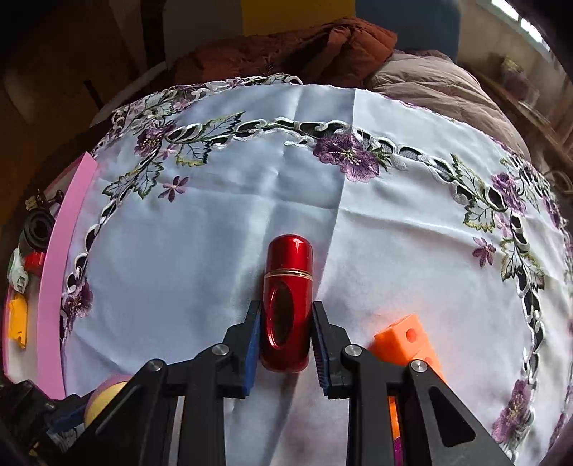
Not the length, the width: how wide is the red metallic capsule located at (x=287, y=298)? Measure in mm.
25 millimeters, roughly.
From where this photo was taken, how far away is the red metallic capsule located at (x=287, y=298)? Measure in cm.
Looks like 10.6 centimeters.
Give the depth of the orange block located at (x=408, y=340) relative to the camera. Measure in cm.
9.3 centimeters.
